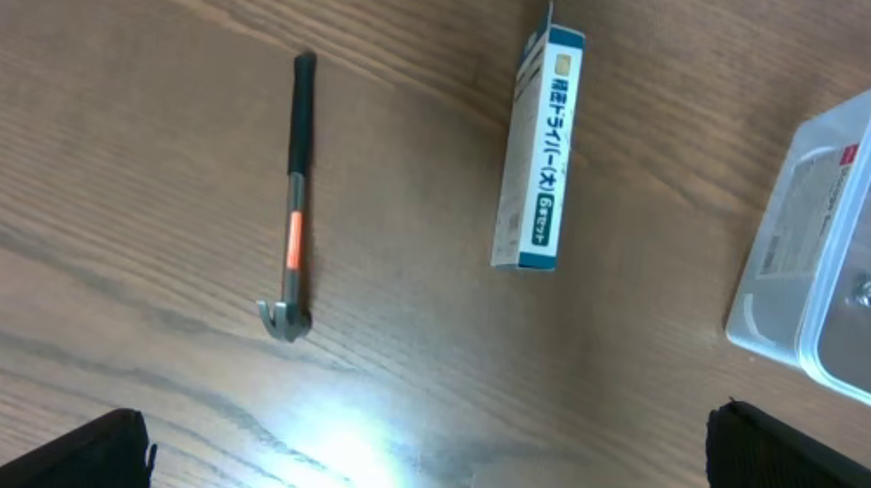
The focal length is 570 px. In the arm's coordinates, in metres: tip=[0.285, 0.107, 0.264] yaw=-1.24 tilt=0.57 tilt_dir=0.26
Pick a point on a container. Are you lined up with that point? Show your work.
Container: at (783, 282)
Going straight down, the gripper lands at: (410, 328)
Gap right in the picture ≈ 0.218 m
Gap up in the picture ≈ 0.030 m
Picture right, in the arm's axes = (cos(yaw), sin(yaw)) = (cos(-1.24), sin(-1.24)) = (0.325, -0.946)
Picture up, in the arm's axes = (-sin(yaw), cos(yaw)) = (0.946, 0.325)
Move = gap right × picture right + gap up × picture up = 0.218 × (0.325, -0.946) + 0.030 × (0.946, 0.325) = (0.099, -0.196) m
New position = tip + move = (0.285, 0.107) + (0.099, -0.196) = (0.384, -0.089) m
Length of the move = √(0.099² + (-0.196)²) = 0.220 m
Lined up (within 0.02 m)? 0.220 ≥ 0.02, so no
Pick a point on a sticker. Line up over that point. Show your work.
Sticker: at (823, 179)
Going straight down, the gripper lands at: (410, 328)
Gap right in the picture ≈ 0.244 m
Gap up in the picture ≈ 0.091 m
Picture right, in the arm's axes = (cos(yaw), sin(yaw)) = (cos(-1.24), sin(-1.24)) = (0.325, -0.946)
Picture up, in the arm's axes = (-sin(yaw), cos(yaw)) = (0.946, 0.325)
Move = gap right × picture right + gap up × picture up = 0.244 × (0.325, -0.946) + 0.091 × (0.946, 0.325) = (0.165, -0.201) m
New position = tip + move = (0.285, 0.107) + (0.165, -0.201) = (0.450, -0.094) m
Length of the move = √(0.165² + (-0.201)²) = 0.260 m
Lined up before moving (within 0.02 m)? 0.260 ≥ 0.02, so no
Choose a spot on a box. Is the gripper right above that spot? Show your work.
Box: at (539, 153)
Going straight down, the gripper lands at: (410, 328)
Gap right in the picture ≈ 0.069 m
Gap up in the picture ≈ 0.098 m
Picture right, in the arm's axes = (cos(yaw), sin(yaw)) = (cos(-1.24), sin(-1.24)) = (0.325, -0.946)
Picture up, in the arm's axes = (-sin(yaw), cos(yaw)) = (0.946, 0.325)
Move = gap right × picture right + gap up × picture up = 0.069 × (0.325, -0.946) + 0.098 × (0.946, 0.325) = (0.115, -0.033) m
New position = tip + move = (0.285, 0.107) + (0.115, -0.033) = (0.400, 0.074) m
Length of the move = √(0.115² + (-0.033)²) = 0.120 m
Lined up (within 0.02 m)? 0.120 ≥ 0.02, so no
